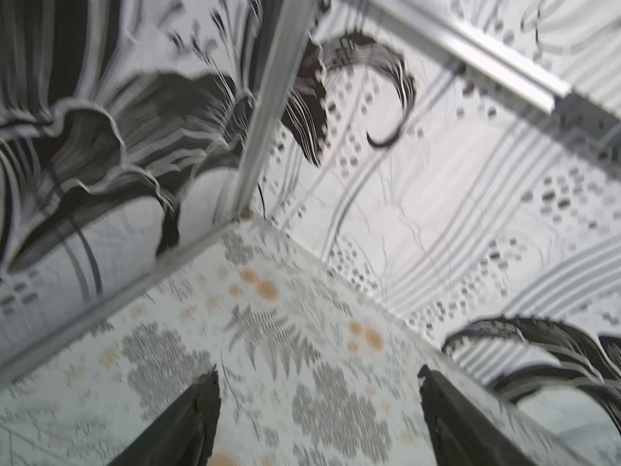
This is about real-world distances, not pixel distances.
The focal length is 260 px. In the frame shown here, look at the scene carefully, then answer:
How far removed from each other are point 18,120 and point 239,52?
0.24m

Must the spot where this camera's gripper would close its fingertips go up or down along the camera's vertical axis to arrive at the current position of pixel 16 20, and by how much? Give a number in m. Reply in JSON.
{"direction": "up", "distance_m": 0.180}

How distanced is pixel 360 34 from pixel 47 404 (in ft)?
1.84

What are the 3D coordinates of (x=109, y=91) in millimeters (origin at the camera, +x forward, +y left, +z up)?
(243, 184, 122)

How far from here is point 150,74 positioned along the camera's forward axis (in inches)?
10.54

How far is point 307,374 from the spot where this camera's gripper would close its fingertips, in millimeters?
327

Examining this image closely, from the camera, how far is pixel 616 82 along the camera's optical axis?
1.035 feet

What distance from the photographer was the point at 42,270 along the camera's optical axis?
0.28 m

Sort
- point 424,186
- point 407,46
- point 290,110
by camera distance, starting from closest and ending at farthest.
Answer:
point 407,46 → point 424,186 → point 290,110

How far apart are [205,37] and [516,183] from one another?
45.9cm

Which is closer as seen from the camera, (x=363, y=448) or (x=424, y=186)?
(x=363, y=448)

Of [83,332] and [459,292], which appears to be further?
[459,292]

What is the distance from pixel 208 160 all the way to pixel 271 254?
0.652ft

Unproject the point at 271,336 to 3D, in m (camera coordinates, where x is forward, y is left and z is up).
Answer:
(0.405, 0.059, -0.149)

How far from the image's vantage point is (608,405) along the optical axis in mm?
452

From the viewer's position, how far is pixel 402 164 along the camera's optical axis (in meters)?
0.44

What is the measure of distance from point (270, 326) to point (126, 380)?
0.617 ft

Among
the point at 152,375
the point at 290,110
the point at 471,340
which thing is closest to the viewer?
the point at 152,375

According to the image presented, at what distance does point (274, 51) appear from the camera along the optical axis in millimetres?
413

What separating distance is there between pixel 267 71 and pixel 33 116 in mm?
308

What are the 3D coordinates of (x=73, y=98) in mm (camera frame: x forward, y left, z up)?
(223, 199, 105)

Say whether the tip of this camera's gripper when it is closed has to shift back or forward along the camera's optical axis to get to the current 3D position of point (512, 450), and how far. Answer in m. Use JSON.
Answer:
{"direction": "back", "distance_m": 0.035}

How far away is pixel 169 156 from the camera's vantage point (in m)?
0.35

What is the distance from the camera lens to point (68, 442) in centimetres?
24.8

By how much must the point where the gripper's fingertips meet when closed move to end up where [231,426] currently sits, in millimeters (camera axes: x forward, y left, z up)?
(212, 94, -162)

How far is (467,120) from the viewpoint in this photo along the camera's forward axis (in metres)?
0.39
